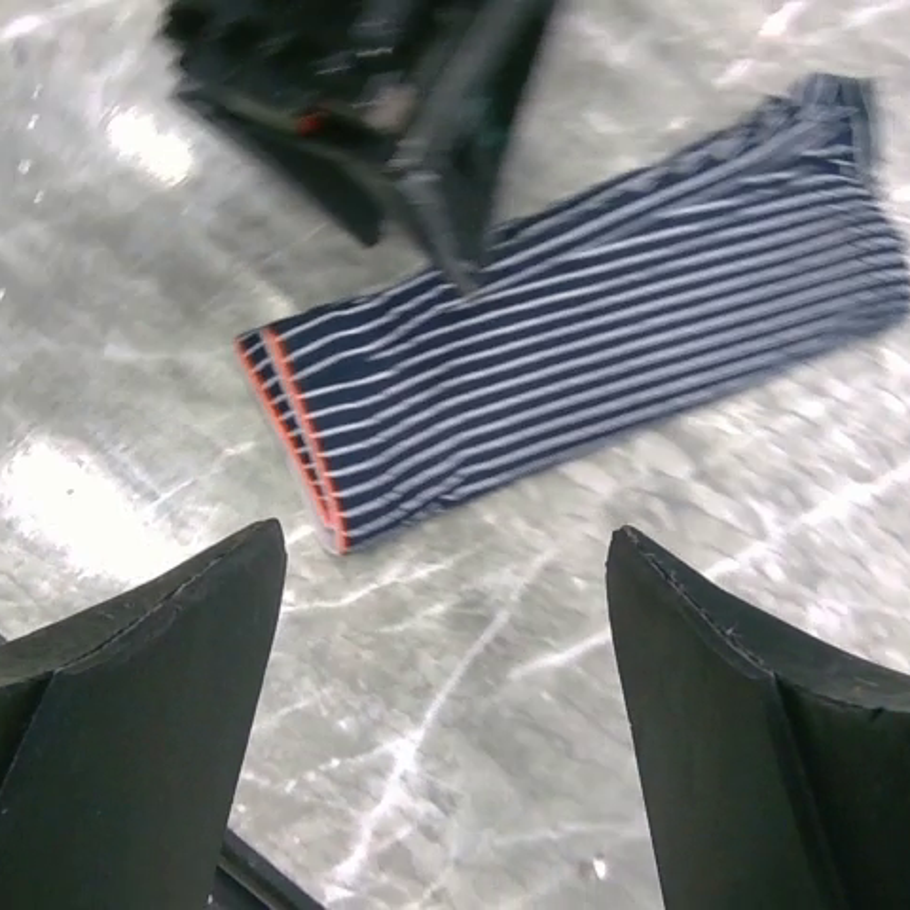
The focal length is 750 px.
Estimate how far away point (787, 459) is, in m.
0.302
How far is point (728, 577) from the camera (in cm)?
29.5
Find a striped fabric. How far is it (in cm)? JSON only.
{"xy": [687, 279], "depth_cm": 27.9}
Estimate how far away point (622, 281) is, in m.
0.275
